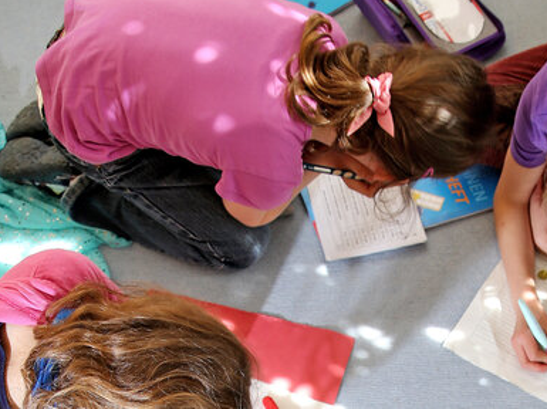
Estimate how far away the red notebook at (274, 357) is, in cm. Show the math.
Edges: (190, 299), (352, 350)
Actual span ≈ 28.1 cm
Apparent span = √((352 − 190)² + (350 − 299)²) = 170 px
Focal length ≈ 730 px
Depth = focal length × actual span ÷ apparent span = 730 × 28.1 ÷ 170 = 120.7 cm
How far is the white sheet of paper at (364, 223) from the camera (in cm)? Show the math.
Edges: (308, 213), (420, 213)
Actual span ≈ 20.2 cm
Apparent span = 420 − 308 = 112 px
Depth = focal length × actual span ÷ apparent span = 730 × 20.2 ÷ 112 = 131.7 cm
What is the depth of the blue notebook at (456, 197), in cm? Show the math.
Edges: (414, 196), (499, 170)
Actual span ≈ 16.3 cm
Apparent span = √((499 − 414)² + (196 − 170)²) = 89 px
Depth = focal length × actual span ÷ apparent span = 730 × 16.3 ÷ 89 = 133.7 cm
